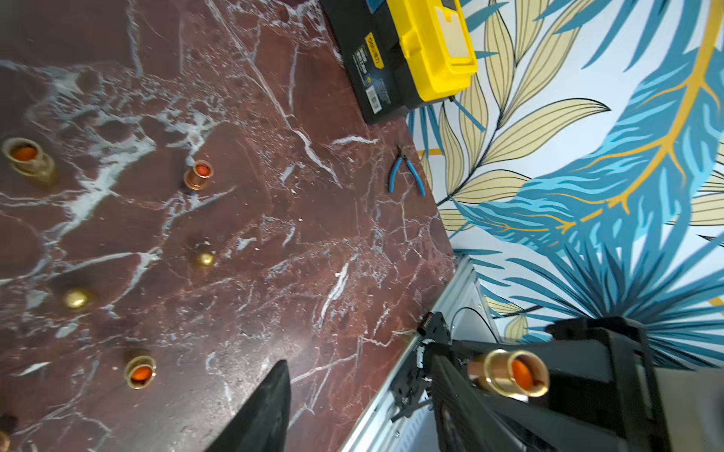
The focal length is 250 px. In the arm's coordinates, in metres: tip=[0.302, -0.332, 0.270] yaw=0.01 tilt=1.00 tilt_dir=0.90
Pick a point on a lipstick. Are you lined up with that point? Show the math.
Lipstick: at (510, 372)
Going straight down, the gripper lands at: (197, 320)
Gap right in the picture: about 0.059 m
Gap up in the picture: about -0.007 m
Picture right, in the arm's axes = (cos(yaw), sin(yaw)) = (cos(0.01), sin(0.01)) = (1.000, 0.010)
Picture up, in the arm's axes = (-sin(yaw), cos(yaw)) = (-0.010, 1.000)
Move = gap right * picture right + gap up * picture up = 0.059 * (1.000, 0.010) + (-0.007) * (-0.010, 1.000) = (0.059, -0.006) m
Target = tip + move = (0.302, -0.332) + (0.059, -0.006) = (0.361, -0.338) m
Distance to move = sqrt(0.059^2 + (-0.006)^2) = 0.059 m
Lined up (within 0.02 m)? 0.059 >= 0.02, so no
